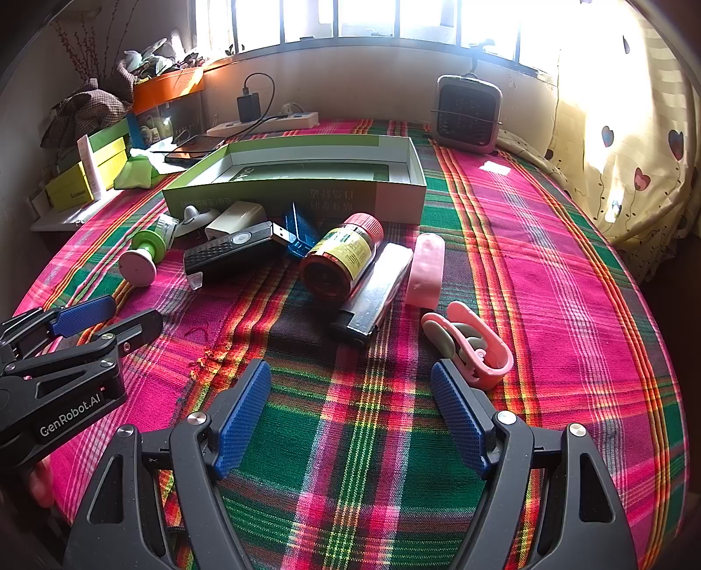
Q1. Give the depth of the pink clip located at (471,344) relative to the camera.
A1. roughly 12cm

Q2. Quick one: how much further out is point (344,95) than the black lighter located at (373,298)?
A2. roughly 37cm

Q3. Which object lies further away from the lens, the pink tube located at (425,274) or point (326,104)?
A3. point (326,104)

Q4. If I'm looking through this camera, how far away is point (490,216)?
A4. roughly 22cm

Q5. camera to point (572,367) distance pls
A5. roughly 11cm

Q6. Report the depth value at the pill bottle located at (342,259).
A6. roughly 13cm

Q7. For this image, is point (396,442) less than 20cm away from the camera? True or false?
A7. true

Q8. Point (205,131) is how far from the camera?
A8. roughly 61cm

